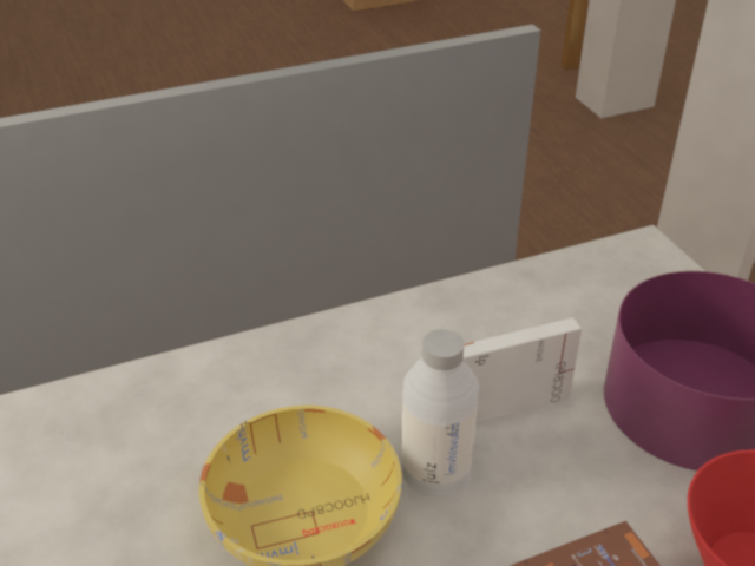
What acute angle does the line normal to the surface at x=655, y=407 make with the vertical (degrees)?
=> 90 deg
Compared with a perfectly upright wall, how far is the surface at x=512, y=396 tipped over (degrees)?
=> 0 deg
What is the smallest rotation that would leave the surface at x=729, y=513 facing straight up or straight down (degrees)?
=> 65 deg
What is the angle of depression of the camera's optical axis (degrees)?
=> 38 deg
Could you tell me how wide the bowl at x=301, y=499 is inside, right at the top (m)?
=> 0.142 m
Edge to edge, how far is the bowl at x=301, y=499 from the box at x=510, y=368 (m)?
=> 0.061 m
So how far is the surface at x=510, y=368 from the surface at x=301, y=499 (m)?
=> 0.198 m
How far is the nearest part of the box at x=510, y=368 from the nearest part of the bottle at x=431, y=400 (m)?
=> 0.010 m
